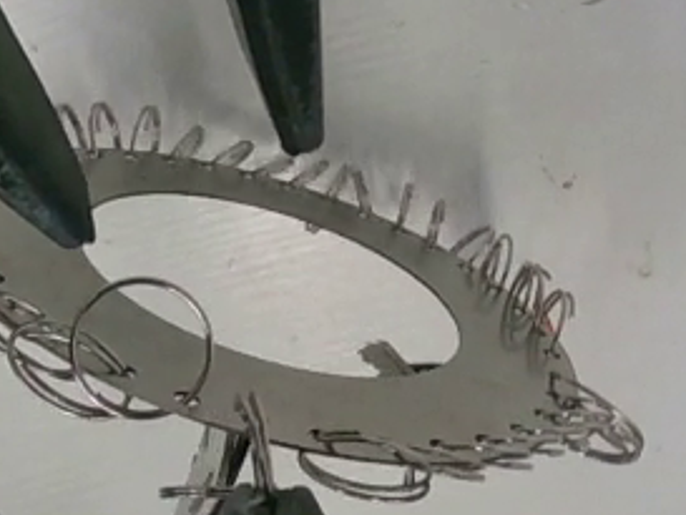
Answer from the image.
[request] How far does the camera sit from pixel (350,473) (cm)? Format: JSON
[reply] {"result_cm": 34.4}
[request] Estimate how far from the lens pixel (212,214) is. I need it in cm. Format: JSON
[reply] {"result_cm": 30.4}
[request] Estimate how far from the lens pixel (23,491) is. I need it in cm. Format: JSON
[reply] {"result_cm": 33.1}
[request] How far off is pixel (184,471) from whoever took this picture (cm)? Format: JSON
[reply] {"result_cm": 33.5}
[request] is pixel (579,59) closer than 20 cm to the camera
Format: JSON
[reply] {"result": false}
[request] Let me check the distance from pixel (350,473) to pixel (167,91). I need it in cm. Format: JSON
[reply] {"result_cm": 14.6}
